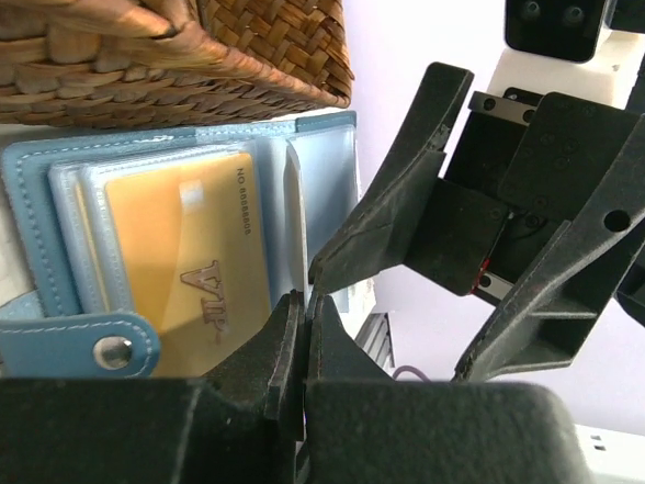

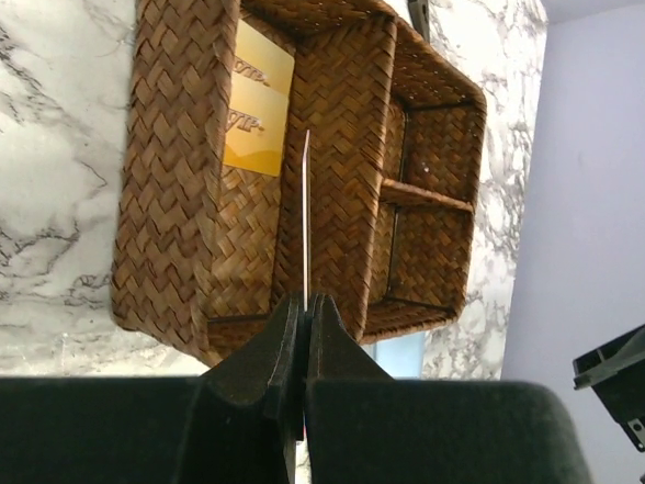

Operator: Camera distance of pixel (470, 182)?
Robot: 360 mm.
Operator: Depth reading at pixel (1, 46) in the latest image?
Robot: 172 mm.
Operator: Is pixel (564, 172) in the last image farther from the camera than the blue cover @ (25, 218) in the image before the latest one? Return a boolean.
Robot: True
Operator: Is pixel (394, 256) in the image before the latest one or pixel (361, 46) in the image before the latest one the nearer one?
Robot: Pixel (394, 256) in the image before the latest one.
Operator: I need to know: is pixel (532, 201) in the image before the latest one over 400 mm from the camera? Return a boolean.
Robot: False
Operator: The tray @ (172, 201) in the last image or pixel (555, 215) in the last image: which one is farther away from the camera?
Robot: Pixel (555, 215) in the last image.
